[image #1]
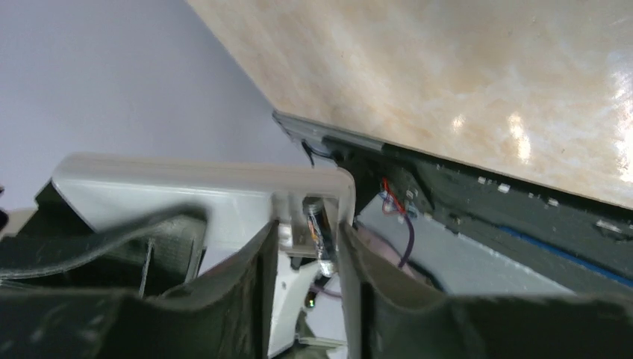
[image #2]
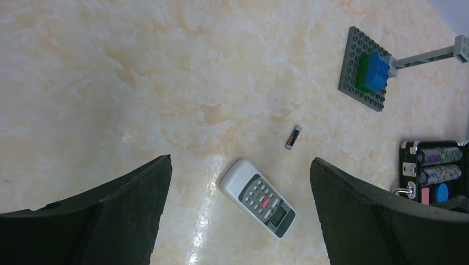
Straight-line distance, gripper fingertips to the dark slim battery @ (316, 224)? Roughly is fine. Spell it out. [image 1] ten millimetres
